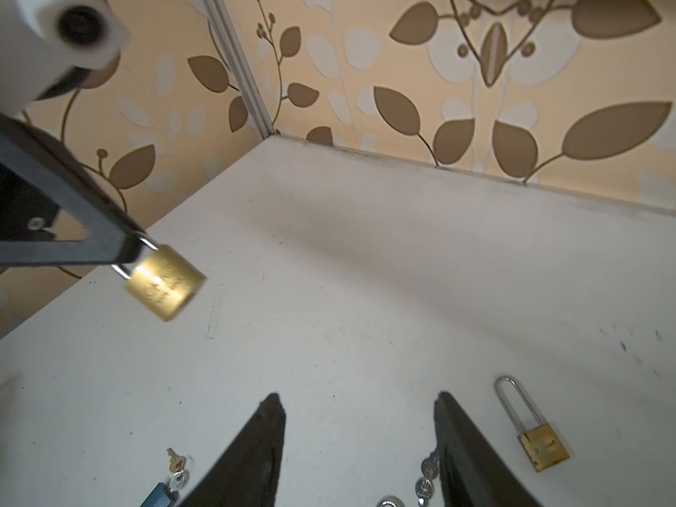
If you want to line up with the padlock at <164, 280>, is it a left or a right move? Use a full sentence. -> Aligning the TCP with the padlock at <164, 280> requires a shift to the left.
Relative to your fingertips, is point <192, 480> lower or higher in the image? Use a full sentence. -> Point <192, 480> is lower in the image.
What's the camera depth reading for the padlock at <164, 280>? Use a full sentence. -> The picture puts the padlock at <164, 280> at a depth of 127 mm.
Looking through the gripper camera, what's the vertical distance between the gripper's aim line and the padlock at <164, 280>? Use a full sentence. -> In gripper coordinates, the vertical delta from the gripper's pointing axis to the padlock at <164, 280> is 18 mm up.
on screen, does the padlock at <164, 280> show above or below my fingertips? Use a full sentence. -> In the photo, the padlock at <164, 280> is above the fingertips.
